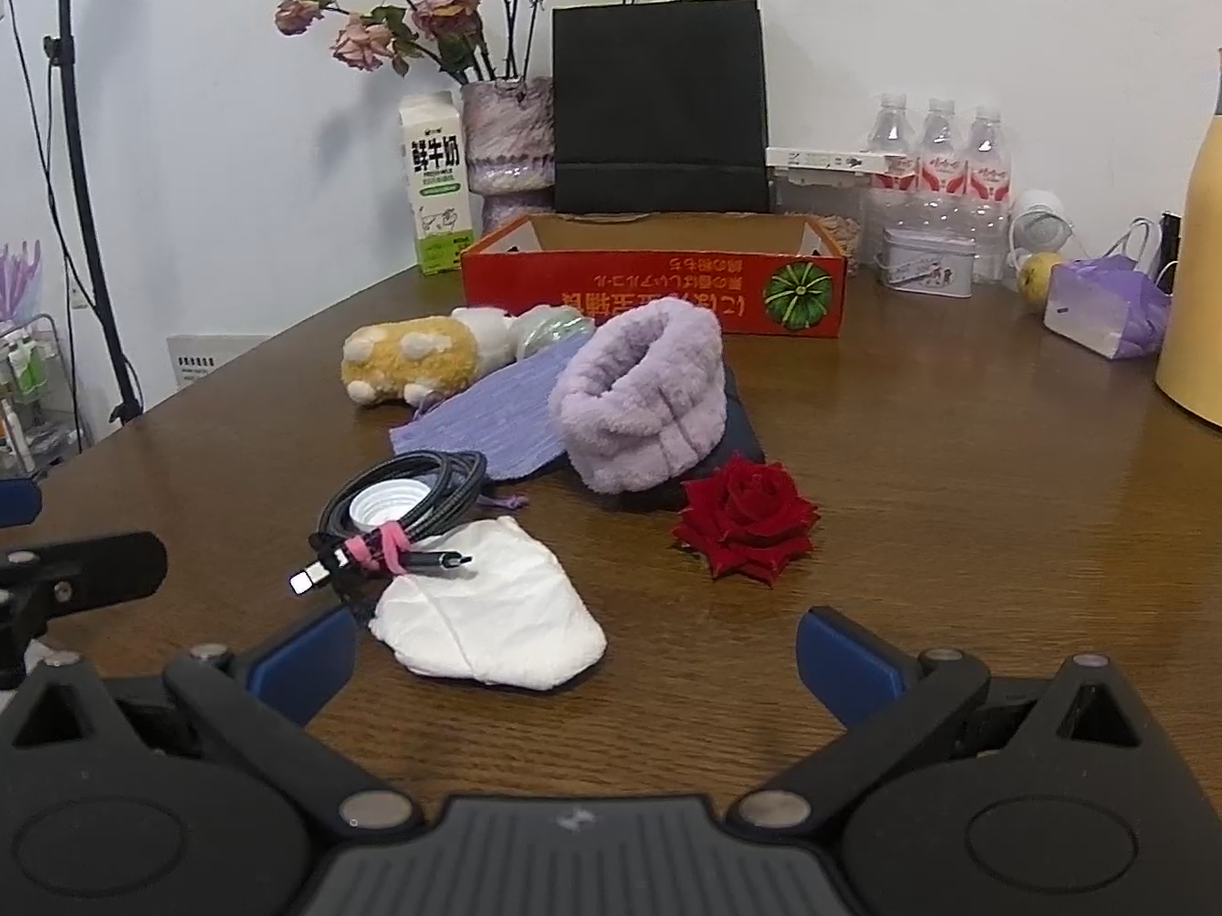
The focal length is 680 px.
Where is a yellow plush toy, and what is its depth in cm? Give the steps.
Pixel: (422, 359)
Opposite edges: (420, 318), (436, 398)
Size in pixels = sqrt((436 - 420)^2 + (398 - 318)^2) = 82 px
Actual size: about 5.3 cm
Distance from the camera = focal length * actual size / size in pixels = 680 * 5.3 / 82 = 44.0 cm
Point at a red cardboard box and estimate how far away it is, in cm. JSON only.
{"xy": [771, 272], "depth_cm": 51.9}
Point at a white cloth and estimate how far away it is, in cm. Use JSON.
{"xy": [503, 619], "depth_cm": 24.5}
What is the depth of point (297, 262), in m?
1.100
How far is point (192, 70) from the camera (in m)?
0.980
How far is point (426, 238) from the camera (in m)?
0.808
